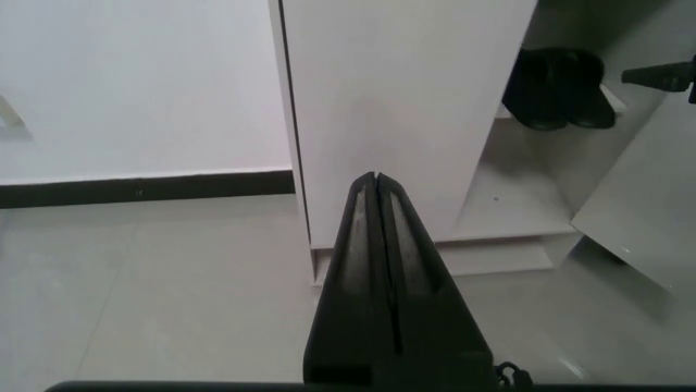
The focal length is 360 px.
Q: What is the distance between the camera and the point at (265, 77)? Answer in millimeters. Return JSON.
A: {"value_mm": 575}
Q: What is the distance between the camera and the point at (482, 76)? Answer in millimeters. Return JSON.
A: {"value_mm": 345}
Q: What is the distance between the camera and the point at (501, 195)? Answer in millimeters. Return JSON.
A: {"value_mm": 599}
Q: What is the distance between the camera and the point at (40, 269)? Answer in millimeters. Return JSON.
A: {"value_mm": 644}
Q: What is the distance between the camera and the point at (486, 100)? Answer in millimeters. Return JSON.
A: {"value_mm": 365}
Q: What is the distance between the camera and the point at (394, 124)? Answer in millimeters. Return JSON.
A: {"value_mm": 377}
